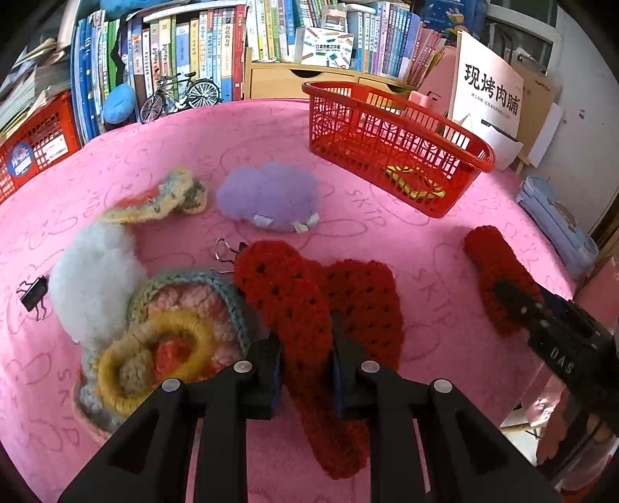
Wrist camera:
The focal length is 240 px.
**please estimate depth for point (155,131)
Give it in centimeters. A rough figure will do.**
Roughly 28 centimeters.

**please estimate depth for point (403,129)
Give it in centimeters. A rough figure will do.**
Roughly 17 centimeters.

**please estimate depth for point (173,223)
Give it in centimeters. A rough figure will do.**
Roughly 17 centimeters.

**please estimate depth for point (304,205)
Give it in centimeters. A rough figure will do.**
Roughly 16 centimeters.

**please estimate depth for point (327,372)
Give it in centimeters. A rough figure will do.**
Roughly 9 centimeters.

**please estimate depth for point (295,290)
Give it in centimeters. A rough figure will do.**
Roughly 9 centimeters.

